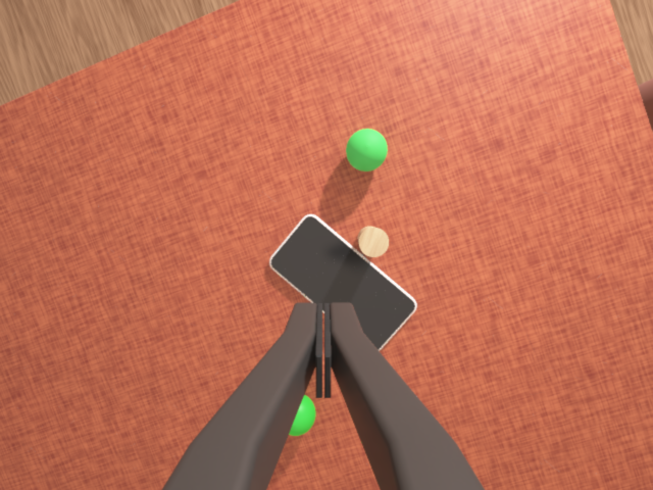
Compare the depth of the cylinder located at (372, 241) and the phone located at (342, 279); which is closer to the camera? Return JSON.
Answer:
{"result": "cylinder"}
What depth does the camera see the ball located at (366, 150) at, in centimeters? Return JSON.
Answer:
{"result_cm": 32.3}
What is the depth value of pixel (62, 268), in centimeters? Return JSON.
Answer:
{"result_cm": 39.6}
